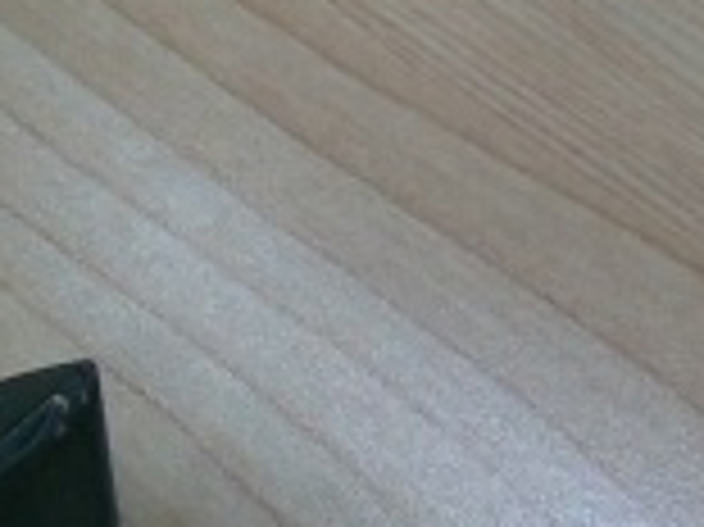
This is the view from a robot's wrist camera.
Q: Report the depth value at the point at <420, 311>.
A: It's roughly 4.3 inches from the lens.
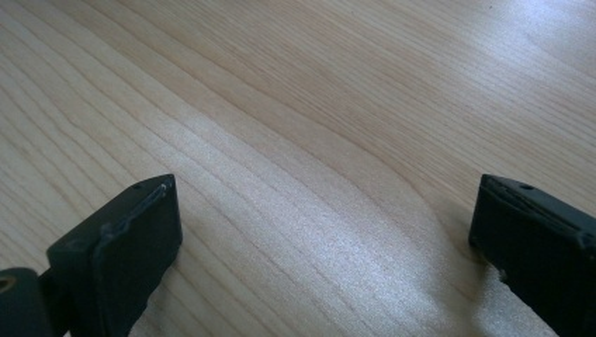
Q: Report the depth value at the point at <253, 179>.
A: It's roughly 4.2 inches from the lens.
